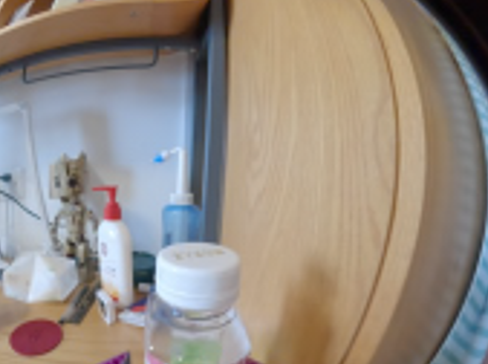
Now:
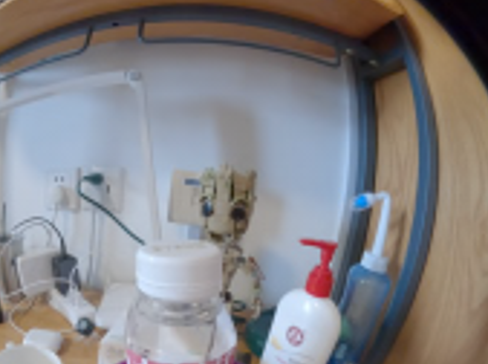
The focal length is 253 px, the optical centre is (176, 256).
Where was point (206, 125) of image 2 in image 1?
[73, 128]
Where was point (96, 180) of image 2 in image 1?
[7, 178]
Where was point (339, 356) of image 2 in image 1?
hidden
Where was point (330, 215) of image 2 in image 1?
[172, 176]
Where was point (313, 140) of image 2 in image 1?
[152, 122]
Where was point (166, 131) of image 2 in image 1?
[48, 137]
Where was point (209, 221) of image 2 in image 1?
[59, 190]
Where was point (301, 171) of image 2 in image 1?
[143, 148]
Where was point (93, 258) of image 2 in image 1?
[9, 234]
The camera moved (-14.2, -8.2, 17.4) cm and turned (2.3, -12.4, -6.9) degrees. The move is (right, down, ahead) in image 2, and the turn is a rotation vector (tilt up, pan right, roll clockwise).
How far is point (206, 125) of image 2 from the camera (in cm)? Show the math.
In image 1: (73, 128)
Lens distortion: too large to triangulate
Depth by eye ≈ 38.3 cm
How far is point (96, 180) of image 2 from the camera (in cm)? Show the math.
In image 1: (7, 178)
Lens distortion: too large to triangulate
Depth by eye ≈ 42.5 cm
